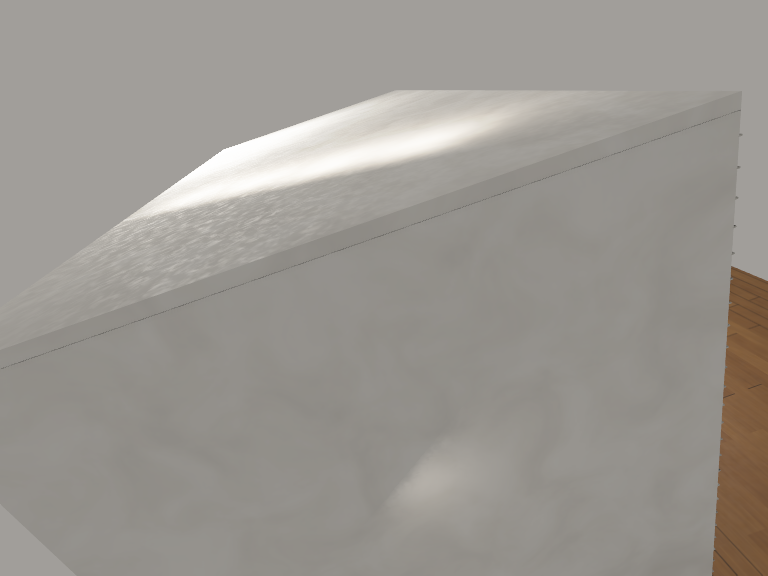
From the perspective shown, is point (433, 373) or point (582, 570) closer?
point (433, 373)

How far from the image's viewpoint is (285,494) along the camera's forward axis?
60.03 inches

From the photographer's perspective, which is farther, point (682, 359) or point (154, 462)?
point (682, 359)

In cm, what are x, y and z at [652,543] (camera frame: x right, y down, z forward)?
(123.2, 117.3, 200.3)

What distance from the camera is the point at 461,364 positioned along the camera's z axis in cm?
141.3

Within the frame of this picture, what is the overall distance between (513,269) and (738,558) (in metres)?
2.527

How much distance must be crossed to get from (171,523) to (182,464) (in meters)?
0.271

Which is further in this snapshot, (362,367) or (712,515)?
(712,515)

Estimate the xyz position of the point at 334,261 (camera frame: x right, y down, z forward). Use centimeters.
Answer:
(-13.6, -7.3, 120.1)

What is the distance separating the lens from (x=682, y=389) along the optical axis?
5.317 ft

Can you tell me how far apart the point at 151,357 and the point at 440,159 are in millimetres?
1121

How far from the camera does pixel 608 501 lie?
1.825 m

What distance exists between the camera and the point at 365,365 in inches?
53.41

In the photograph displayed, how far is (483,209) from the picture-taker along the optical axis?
1207 millimetres

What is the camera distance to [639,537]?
1967 mm

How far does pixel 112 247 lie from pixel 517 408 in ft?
6.089

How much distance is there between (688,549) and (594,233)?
1802 millimetres

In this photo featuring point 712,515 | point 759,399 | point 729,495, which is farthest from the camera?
point 759,399

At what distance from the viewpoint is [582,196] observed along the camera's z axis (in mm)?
1237

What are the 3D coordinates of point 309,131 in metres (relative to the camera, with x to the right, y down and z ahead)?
(-0.724, -1.521, 4.242)

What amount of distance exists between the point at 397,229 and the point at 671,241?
2.835 feet

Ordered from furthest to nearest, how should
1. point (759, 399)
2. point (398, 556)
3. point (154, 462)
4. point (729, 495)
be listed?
point (759, 399)
point (729, 495)
point (398, 556)
point (154, 462)

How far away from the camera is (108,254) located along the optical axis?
185.9cm
